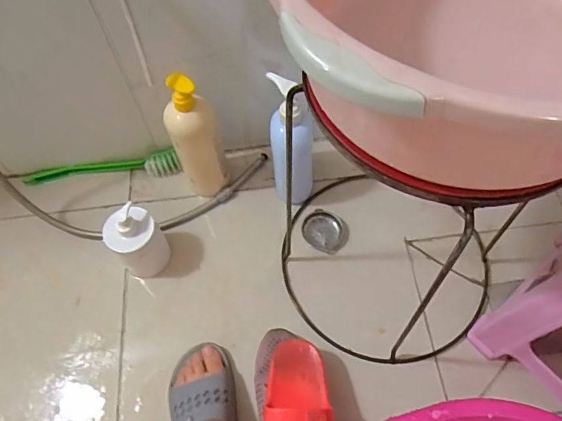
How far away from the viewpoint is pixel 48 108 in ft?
2.771

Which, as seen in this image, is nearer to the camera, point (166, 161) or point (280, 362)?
point (280, 362)

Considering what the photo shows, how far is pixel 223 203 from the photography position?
35.14 inches

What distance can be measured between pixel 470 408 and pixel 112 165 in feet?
2.559

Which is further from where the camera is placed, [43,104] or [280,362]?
[43,104]

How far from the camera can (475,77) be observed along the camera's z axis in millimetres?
428

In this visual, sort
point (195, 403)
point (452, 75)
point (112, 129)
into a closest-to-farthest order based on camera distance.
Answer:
point (452, 75) → point (195, 403) → point (112, 129)

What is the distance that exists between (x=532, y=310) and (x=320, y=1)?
0.470m

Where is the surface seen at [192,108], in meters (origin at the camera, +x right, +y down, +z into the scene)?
(-0.142, -0.164, 0.749)

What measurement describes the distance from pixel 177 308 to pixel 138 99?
0.366 meters

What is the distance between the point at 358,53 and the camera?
0.251 metres

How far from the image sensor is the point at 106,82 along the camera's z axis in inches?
31.91

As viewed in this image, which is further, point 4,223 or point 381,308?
point 4,223

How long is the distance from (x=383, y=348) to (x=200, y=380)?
0.288m

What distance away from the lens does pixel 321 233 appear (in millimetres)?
844

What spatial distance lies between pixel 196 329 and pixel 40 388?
0.848 ft

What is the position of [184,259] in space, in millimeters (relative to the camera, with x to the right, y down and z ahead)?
(-175, 88, 847)

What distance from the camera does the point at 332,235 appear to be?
84.3cm

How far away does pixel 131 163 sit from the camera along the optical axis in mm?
962

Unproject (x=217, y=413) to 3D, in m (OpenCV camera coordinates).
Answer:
(-0.089, 0.285, 0.655)

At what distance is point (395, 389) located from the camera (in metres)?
0.701

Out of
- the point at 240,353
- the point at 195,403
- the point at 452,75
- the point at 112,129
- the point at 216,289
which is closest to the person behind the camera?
the point at 452,75

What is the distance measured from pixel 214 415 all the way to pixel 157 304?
0.230 meters
